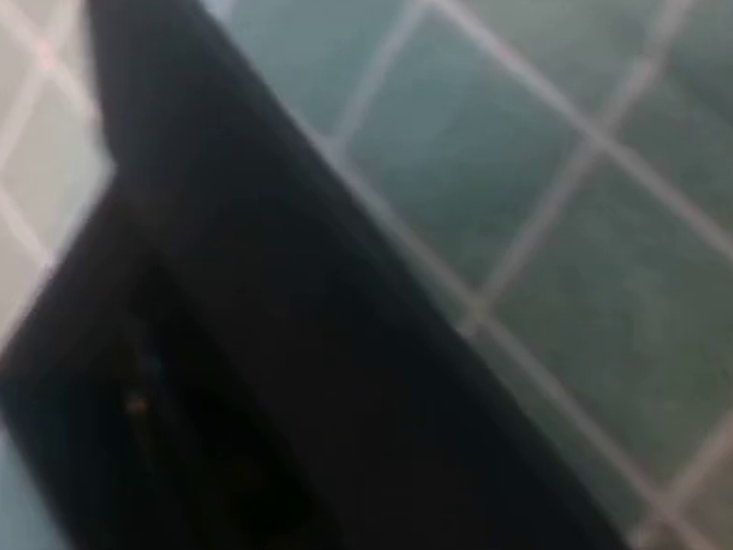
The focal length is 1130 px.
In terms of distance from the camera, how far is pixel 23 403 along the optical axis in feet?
0.870

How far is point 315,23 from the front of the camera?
27.0 centimetres

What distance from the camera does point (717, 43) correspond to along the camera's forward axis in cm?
20.1

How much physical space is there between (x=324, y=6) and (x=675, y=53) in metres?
0.094

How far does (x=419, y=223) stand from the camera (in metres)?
0.246

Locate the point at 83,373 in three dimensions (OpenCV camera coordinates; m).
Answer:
(-0.063, 0.022, 0.259)

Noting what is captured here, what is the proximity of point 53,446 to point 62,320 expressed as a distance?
0.092ft

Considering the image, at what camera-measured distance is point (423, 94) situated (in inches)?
9.73

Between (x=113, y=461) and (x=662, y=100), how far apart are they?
0.460 feet

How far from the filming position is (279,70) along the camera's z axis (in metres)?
0.277

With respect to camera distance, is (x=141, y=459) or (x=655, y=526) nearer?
(x=655, y=526)

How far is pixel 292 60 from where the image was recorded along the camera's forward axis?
0.900ft

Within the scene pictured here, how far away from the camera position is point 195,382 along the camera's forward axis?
0.237 m

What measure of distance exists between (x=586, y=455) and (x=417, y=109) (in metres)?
0.084

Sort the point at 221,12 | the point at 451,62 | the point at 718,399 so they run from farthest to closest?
the point at 221,12, the point at 451,62, the point at 718,399

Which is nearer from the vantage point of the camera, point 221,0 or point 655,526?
point 655,526

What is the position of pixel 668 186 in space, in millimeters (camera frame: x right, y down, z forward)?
(56, -16, 207)

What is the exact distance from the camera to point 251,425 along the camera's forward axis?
22.6 cm

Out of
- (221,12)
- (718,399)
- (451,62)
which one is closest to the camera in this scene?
(718,399)

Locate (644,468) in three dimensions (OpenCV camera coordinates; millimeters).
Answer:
(51, 36, 207)

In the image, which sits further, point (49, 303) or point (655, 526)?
point (49, 303)

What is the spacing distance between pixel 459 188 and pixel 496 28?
34 millimetres

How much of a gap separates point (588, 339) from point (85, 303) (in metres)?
0.110
